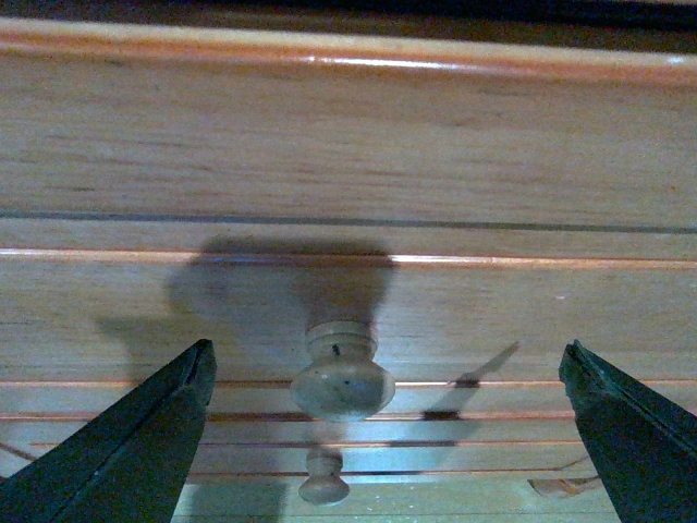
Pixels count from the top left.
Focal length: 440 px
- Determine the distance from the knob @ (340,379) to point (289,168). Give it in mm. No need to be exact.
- 48mm
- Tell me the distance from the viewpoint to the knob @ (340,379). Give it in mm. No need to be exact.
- 92mm
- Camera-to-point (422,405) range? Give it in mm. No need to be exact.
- 157mm
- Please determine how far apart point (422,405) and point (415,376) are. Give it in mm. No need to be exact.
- 30mm
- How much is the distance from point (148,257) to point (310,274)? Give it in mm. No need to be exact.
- 31mm
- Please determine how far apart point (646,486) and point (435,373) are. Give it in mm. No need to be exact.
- 60mm
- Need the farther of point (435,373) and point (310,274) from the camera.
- point (435,373)
